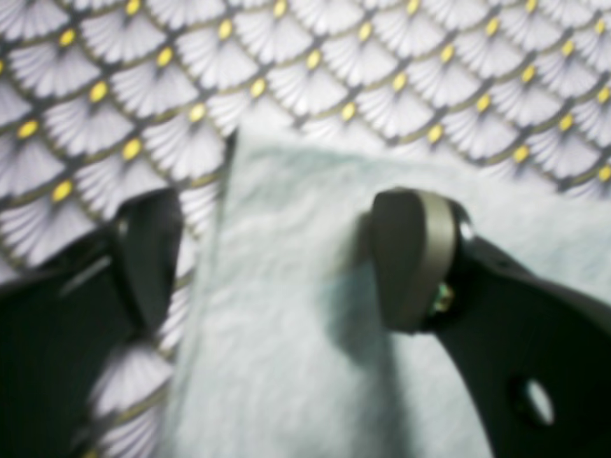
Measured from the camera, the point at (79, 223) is 11.7 cm away.
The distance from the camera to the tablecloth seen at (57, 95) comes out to 12.5 cm.
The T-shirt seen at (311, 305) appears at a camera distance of 12.5 cm.
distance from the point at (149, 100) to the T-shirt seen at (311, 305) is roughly 10.0 cm
